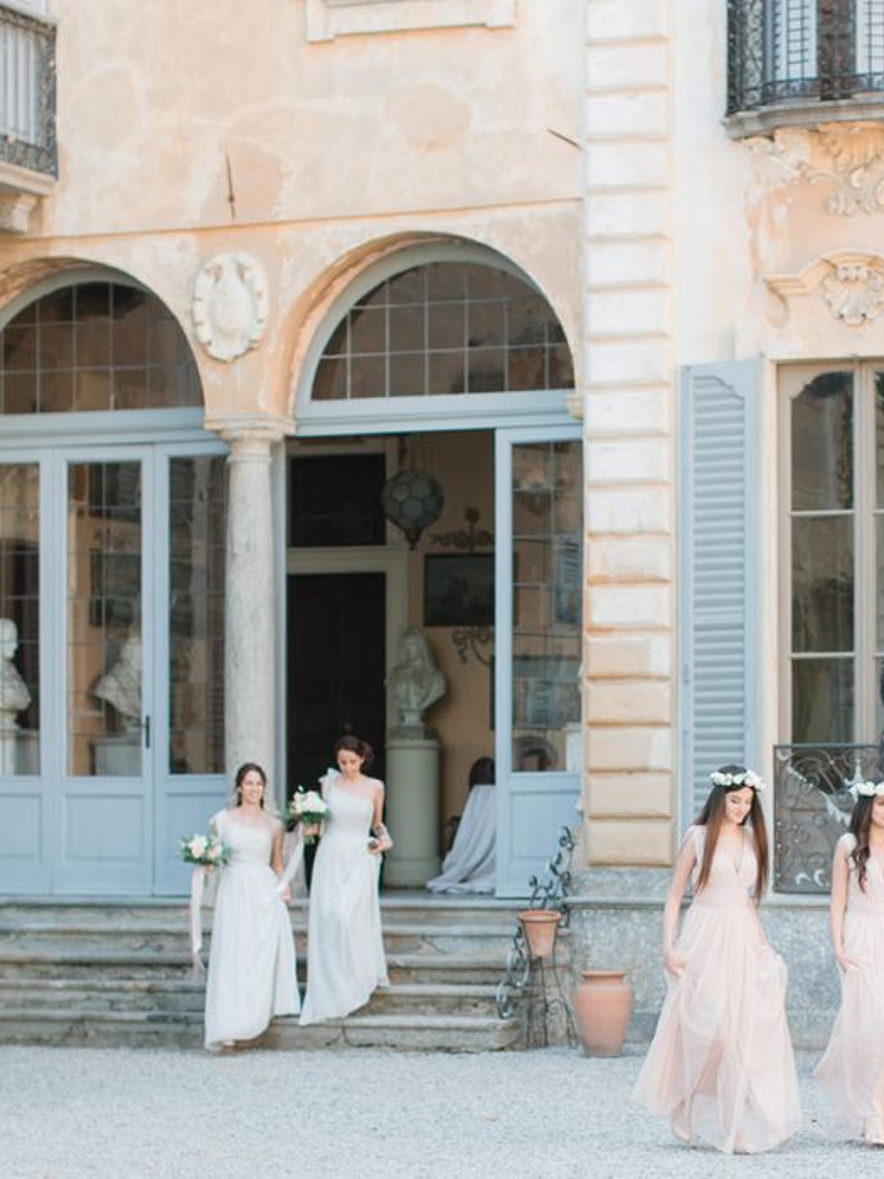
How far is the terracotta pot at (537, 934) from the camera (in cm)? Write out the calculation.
Endpoints: (541, 909), (541, 960)
True size ~ 25.7 cm
Apparent size = 960 - 909 = 51 px
Focal length ~ 3200 px
Depth = focal length * true size / apparent size = 3200 * 25.7 / 51 = 1612.5 cm
